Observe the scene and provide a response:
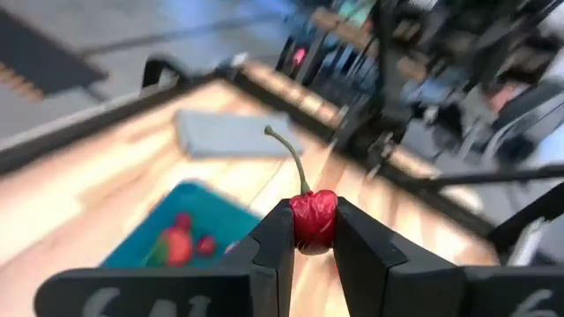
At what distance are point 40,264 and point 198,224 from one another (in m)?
0.16

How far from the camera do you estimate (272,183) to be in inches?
19.42

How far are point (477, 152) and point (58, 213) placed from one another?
257.6 centimetres

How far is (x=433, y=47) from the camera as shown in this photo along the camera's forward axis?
333mm

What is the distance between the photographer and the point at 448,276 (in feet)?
0.13

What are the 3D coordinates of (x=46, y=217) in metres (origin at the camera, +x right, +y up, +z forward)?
(-0.262, -0.061, 0.309)

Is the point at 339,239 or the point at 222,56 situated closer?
the point at 339,239

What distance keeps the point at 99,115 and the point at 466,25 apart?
51.4cm

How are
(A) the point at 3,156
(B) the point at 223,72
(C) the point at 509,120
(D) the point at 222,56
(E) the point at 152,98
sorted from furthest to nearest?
(D) the point at 222,56 > (C) the point at 509,120 > (B) the point at 223,72 > (E) the point at 152,98 > (A) the point at 3,156

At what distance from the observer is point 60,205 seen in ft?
1.06

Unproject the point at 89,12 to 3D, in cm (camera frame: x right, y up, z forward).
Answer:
(-162.9, 123.7, 235.2)

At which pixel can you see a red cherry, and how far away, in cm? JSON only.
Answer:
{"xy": [314, 218], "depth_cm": 9.5}

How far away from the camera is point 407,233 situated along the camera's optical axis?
539 mm

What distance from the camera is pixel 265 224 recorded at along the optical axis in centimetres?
8.1

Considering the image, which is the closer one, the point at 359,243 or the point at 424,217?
the point at 359,243

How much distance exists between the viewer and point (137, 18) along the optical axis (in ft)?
8.58

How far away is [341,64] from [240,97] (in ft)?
8.40

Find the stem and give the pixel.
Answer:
[291, 154]

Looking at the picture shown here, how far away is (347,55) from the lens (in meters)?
2.91
